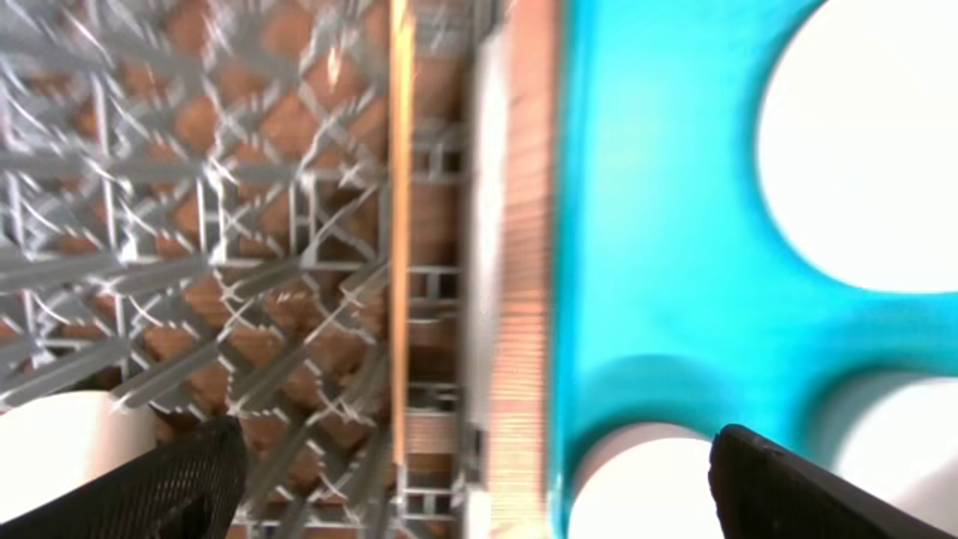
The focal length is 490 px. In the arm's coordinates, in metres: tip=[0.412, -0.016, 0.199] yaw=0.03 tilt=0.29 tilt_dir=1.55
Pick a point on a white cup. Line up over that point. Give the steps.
White cup: at (71, 434)
Where the gripper would land: (473, 312)
Error right in the picture ≈ -0.195 m
Error up in the picture ≈ -0.071 m
Picture right, in the arm's axes = (cos(yaw), sin(yaw)) = (cos(0.03), sin(0.03)) = (1.000, 0.030)
Picture up, in the arm's axes = (-sin(yaw), cos(yaw)) = (-0.030, 1.000)
Move = error right × picture right + error up × picture up = -0.195 × (1.000, 0.030) + (-0.071) × (-0.030, 1.000) = (-0.193, -0.077) m
Goal = tip + move = (0.412, -0.016) + (-0.193, -0.077) = (0.219, -0.093) m
Length of the move = √((-0.193)² + (-0.077)²) = 0.208 m
Lined up before the move (within 0.02 m)? 0.208 ≥ 0.02, so no
